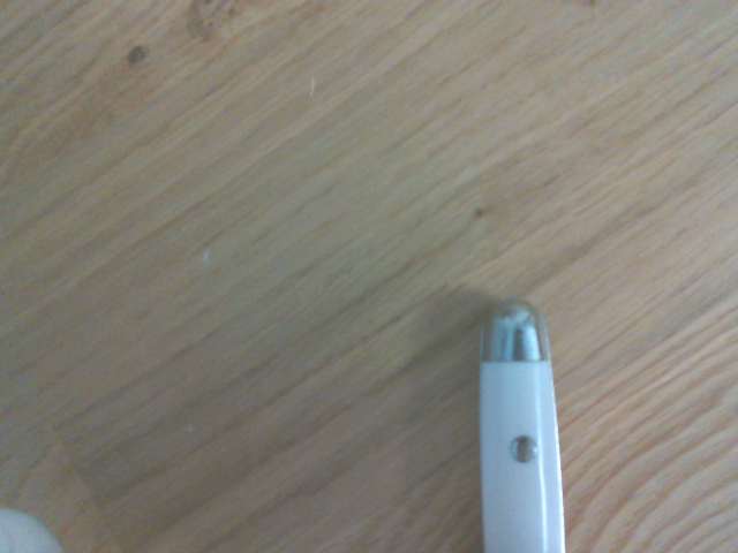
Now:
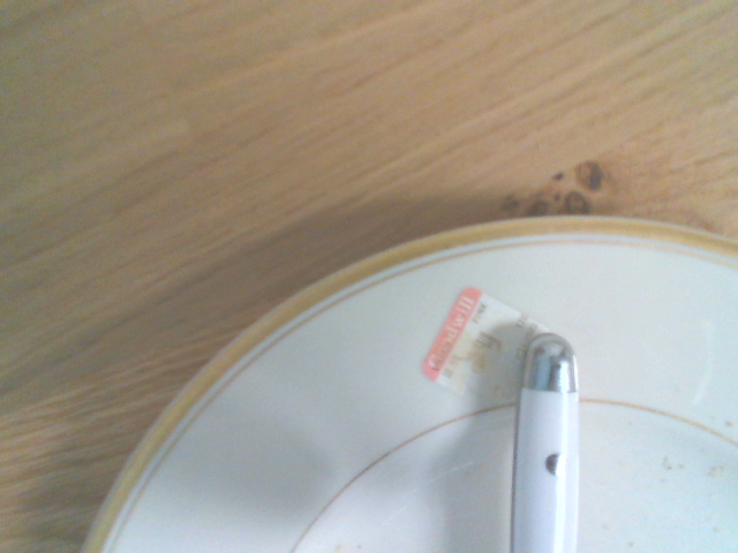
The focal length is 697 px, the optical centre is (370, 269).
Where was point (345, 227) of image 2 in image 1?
out of view
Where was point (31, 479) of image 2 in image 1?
out of view
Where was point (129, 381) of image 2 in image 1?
out of view
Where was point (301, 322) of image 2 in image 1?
out of view
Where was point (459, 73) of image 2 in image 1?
out of view
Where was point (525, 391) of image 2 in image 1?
moved
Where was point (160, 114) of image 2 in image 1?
out of view
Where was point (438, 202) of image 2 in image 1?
out of view
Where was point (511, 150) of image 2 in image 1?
out of view
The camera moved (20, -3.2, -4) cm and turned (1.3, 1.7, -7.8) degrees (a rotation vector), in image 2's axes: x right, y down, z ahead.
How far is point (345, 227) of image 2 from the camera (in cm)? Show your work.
In image 1: out of view, so can't triangulate
Depth by eye ~ 19.7 cm
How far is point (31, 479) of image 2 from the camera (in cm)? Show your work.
In image 1: out of view, so can't triangulate
Depth by eye ~ 19.6 cm
